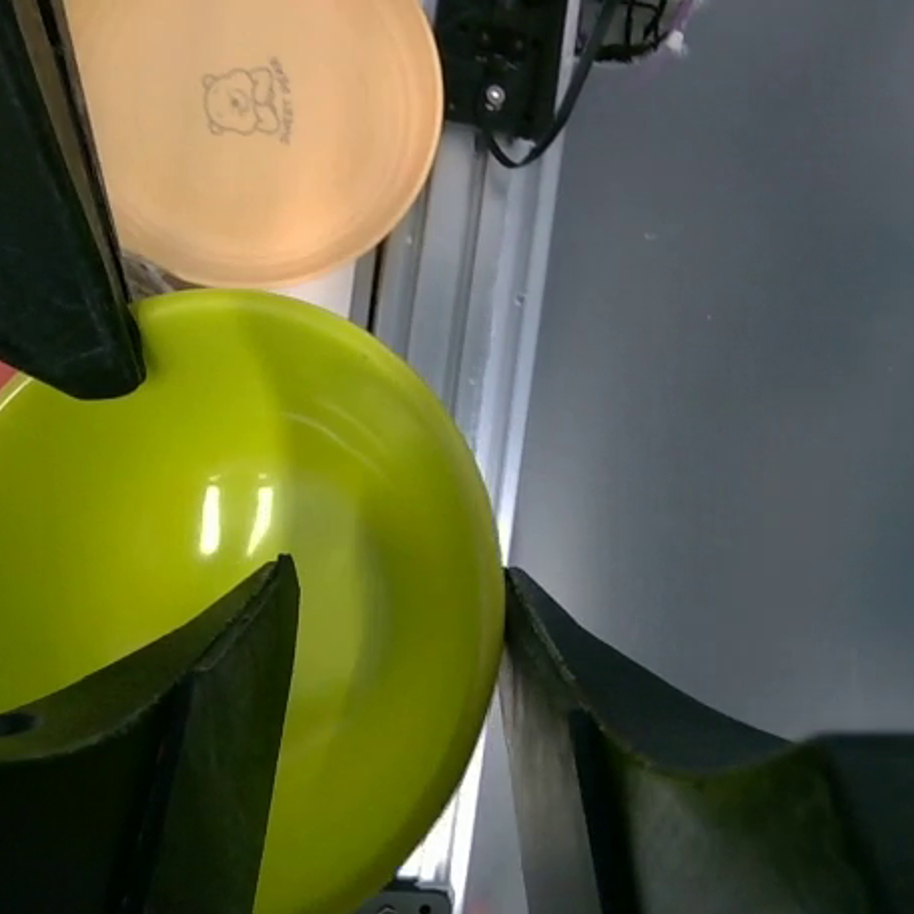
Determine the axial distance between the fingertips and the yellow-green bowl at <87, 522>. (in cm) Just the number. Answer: 1.5
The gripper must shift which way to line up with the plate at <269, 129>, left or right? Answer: left
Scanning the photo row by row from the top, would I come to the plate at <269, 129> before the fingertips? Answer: yes
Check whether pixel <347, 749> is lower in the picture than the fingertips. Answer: yes
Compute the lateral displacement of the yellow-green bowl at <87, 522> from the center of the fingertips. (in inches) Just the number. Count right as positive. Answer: -2.5
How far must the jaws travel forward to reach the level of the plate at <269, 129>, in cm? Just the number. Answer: 31.6
